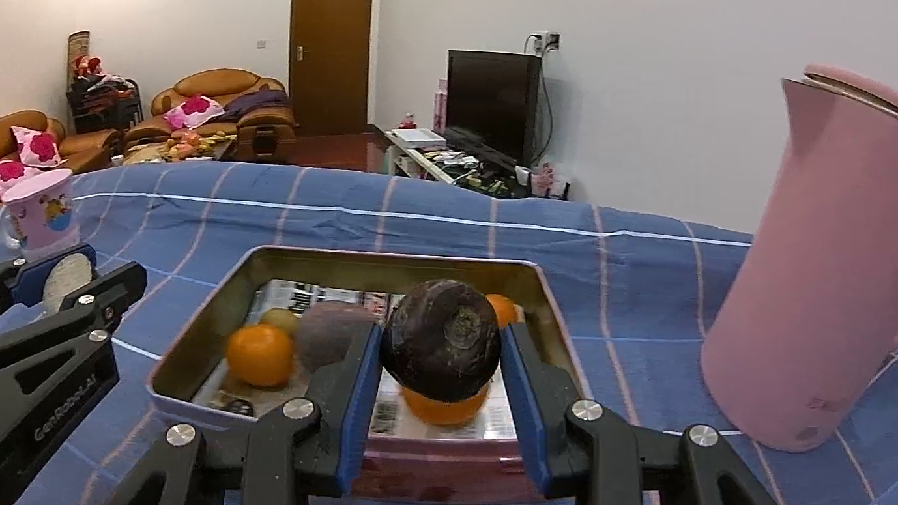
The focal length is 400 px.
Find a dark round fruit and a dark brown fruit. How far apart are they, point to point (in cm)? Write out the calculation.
Dark round fruit: at (439, 346), depth ≈ 11.1 cm
Dark brown fruit: at (327, 329), depth ≈ 19.4 cm
Difference across the image ≈ 5.9 cm
Depth difference = 19.4 − 11.1 = 8.3 cm
Total distance = √(difference across the image² + depth difference²) = √(5.9² + 8.3²) = 10.2 cm
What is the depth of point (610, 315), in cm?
27.9
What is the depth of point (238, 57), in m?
3.531
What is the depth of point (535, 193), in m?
1.415
